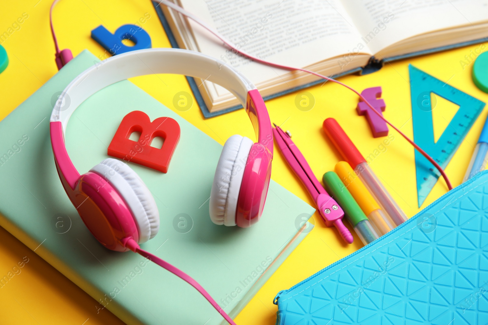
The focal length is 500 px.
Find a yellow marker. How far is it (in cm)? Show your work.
Location: (364, 198)
Opposite edges: (339, 162), (387, 231)
Apparent span = sqrt((387 - 339)**2 + (231 - 162)**2) = 84 px
Physical span ~ 6.5 cm
Distance = focal length * physical span / apparent span = 500 * 6.5 / 84 = 38.7 cm
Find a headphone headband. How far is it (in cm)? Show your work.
Location: (149, 68)
Opposite edges: (53, 108), (247, 79)
Apparent span = sqrt((247 - 53)**2 + (108 - 79)**2) = 196 px
Physical span ~ 14.3 cm
Distance = focal length * physical span / apparent span = 500 * 14.3 / 196 = 36.5 cm
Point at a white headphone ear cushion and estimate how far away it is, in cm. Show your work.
Location: (228, 180)
Opposite edges: (218, 224), (239, 135)
Apparent span = sqrt((239 - 218)**2 + (224 - 135)**2) = 91 px
Physical span ~ 5.7 cm
Distance = focal length * physical span / apparent span = 500 * 5.7 / 91 = 31.3 cm
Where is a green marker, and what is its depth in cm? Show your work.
Location: (349, 207)
Opposite edges: (326, 172), (372, 241)
Apparent span = sqrt((372 - 326)**2 + (241 - 172)**2) = 83 px
Physical span ~ 6.3 cm
Distance = focal length * physical span / apparent span = 500 * 6.3 / 83 = 38.0 cm
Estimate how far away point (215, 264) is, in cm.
34.1
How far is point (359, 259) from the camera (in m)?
0.342
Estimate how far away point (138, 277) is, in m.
0.332
